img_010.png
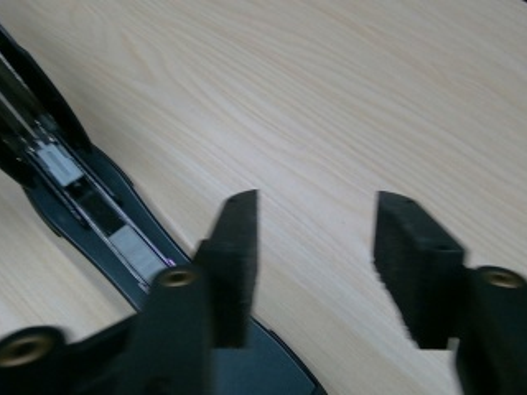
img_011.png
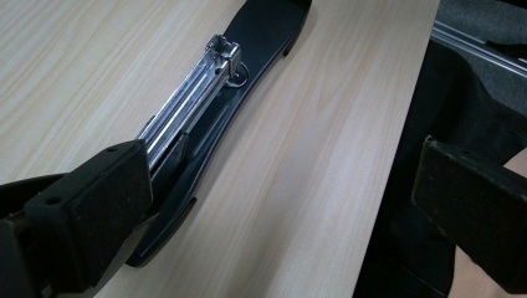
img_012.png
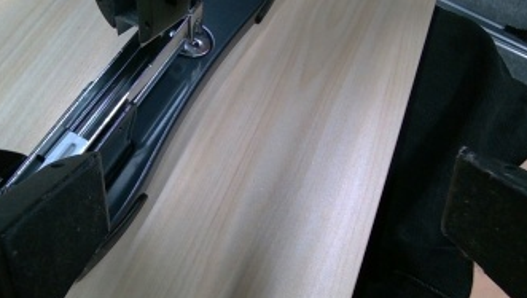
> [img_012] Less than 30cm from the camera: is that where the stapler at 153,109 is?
yes
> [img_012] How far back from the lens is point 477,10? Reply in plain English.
Around 114.9cm.
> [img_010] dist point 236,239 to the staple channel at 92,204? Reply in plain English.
~14.0cm
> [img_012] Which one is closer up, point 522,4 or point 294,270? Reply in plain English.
Point 294,270 is the nearer one.
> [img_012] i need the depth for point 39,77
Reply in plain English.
About 18.8cm from the camera.
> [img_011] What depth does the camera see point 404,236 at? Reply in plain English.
It's roughly 21.5cm from the lens.
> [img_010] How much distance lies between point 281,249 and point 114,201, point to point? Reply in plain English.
roughly 10.1cm
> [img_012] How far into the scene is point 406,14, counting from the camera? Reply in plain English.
Approximately 24.9cm.
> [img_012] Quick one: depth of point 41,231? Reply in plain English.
6.3cm or so.
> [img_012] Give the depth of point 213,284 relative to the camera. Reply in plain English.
Approximately 16.3cm.
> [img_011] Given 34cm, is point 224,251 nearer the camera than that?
yes
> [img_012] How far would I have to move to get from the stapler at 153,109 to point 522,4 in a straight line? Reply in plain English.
Somewhere around 144.1cm.
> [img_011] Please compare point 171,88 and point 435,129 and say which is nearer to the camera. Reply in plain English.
Point 171,88 is closest.
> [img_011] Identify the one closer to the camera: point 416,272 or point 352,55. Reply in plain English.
Point 416,272 is closer.
